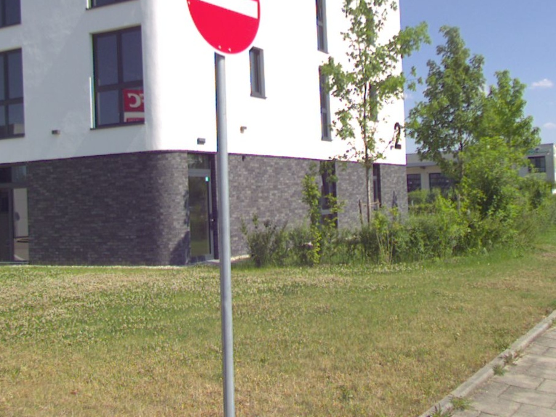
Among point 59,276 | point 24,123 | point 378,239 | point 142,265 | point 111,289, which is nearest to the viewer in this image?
point 111,289

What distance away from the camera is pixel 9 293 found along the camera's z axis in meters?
11.2

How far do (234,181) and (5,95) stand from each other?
718 cm

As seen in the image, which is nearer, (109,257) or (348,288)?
(348,288)

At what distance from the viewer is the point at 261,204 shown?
18.7 meters

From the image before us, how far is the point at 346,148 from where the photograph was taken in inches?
936

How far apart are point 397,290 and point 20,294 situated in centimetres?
664

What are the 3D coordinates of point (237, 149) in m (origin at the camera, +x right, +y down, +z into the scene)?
(-1.18, -1.67, 17.68)

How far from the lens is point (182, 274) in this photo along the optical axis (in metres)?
13.8

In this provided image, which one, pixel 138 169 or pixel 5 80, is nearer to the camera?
pixel 138 169

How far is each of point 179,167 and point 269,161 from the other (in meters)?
4.25

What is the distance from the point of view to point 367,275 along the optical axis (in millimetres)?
11143

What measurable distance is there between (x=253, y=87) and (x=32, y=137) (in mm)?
6785

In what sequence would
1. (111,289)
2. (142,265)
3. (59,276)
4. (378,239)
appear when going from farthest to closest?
1. (142,265)
2. (59,276)
3. (378,239)
4. (111,289)

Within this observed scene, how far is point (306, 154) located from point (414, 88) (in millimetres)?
8277

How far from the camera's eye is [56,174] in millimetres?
16580

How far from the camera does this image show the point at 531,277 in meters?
10.2

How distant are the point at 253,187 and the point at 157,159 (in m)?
3.86

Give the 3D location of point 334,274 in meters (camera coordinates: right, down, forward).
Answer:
(1.04, 1.18, 11.50)

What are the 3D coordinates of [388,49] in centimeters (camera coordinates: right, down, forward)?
(250, -351, 1400)

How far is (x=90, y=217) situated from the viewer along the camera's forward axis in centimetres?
1617

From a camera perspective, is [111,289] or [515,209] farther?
[515,209]

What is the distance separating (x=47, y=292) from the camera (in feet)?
35.6
